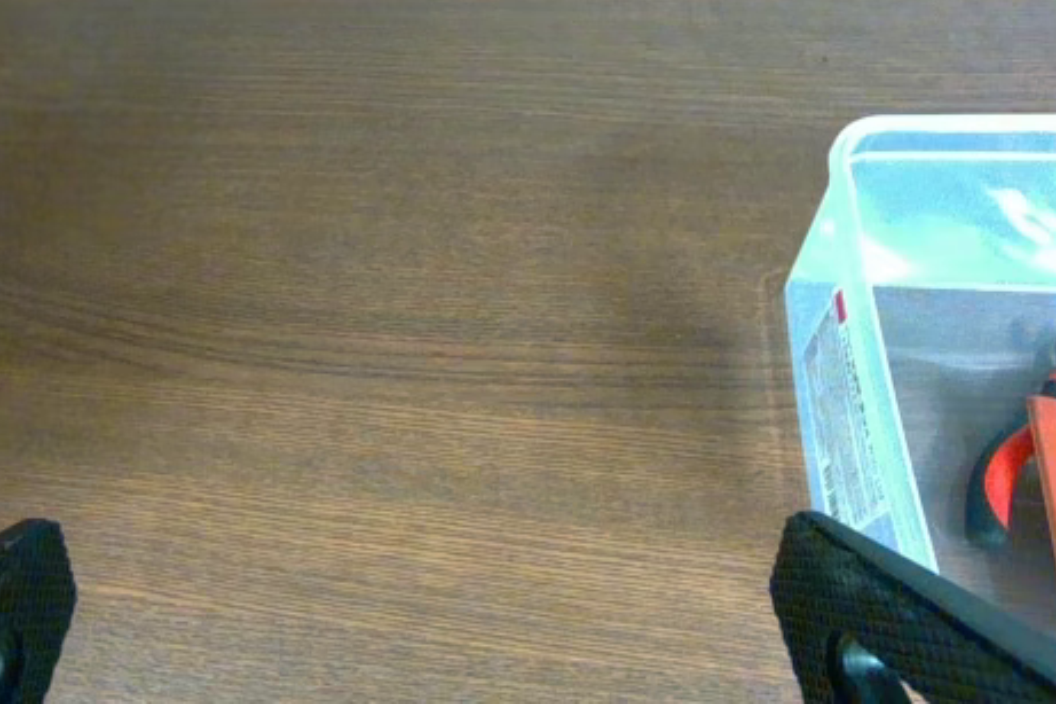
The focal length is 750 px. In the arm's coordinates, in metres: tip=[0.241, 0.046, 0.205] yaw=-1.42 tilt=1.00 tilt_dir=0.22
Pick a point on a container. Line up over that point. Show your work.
Container: at (983, 241)
Spot straight below the gripper: (487, 677)
Error right in the image ~ 0.217 m
Error up in the image ~ 0.160 m
Image right, in the arm's axes = (cos(yaw), sin(yaw)) = (cos(-1.42), sin(-1.42)) = (0.150, -0.989)
Image up, in the arm's axes = (-sin(yaw), cos(yaw)) = (0.989, 0.150)
Move = error right * image right + error up * image up = 0.217 * (0.150, -0.989) + 0.160 * (0.989, 0.150) = (0.191, -0.191) m
Goal = tip + move = (0.241, 0.046) + (0.191, -0.191) = (0.432, -0.145) m
Length of the move = sqrt(0.191**2 + (-0.191)**2) = 0.270 m
Lined up already (within 0.02 m)? 0.270 >= 0.02, so no
